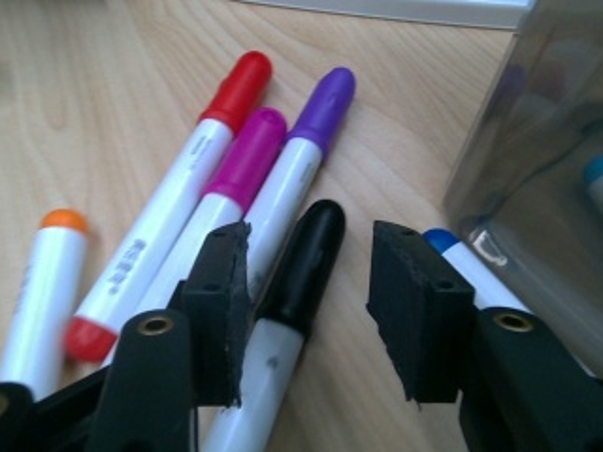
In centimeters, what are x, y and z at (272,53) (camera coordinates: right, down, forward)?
(-1.4, -8.3, 19.6)

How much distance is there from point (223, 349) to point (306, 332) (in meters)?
0.050

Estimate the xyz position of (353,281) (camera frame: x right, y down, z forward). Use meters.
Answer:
(0.017, 0.018, 0.138)

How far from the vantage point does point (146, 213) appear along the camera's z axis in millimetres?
128

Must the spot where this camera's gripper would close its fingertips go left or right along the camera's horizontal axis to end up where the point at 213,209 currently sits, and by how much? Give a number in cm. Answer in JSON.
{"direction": "left", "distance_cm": 3.0}

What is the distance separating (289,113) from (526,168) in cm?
9.8

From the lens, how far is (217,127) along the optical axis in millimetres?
148

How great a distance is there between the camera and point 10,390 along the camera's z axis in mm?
54

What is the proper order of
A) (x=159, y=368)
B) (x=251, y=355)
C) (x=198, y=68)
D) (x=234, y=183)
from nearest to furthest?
(x=159, y=368)
(x=251, y=355)
(x=234, y=183)
(x=198, y=68)

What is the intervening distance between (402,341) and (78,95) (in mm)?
169

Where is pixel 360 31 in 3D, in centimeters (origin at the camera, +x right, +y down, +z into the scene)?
(3.0, -10.0, 21.1)

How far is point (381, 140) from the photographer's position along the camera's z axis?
0.172 meters

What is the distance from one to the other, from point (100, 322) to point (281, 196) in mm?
66

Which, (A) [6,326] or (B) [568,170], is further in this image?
(B) [568,170]

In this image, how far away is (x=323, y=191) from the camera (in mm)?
156

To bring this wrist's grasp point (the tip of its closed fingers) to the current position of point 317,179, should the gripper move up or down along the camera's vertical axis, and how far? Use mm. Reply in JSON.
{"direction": "up", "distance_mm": 24}

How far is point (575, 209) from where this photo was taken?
0.522 feet

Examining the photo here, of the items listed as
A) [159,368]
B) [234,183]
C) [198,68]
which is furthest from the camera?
[198,68]

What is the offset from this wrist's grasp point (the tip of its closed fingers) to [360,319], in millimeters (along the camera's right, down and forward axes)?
(17, 23, 18)

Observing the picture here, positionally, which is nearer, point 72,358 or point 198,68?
point 72,358

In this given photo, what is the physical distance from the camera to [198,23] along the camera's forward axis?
205 mm

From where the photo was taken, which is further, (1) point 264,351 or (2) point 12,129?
(2) point 12,129

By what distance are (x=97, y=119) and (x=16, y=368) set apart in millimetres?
105

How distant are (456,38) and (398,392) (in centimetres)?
17.8

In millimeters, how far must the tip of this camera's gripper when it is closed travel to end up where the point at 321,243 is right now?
15

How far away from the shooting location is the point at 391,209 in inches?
6.07

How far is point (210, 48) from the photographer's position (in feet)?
0.641
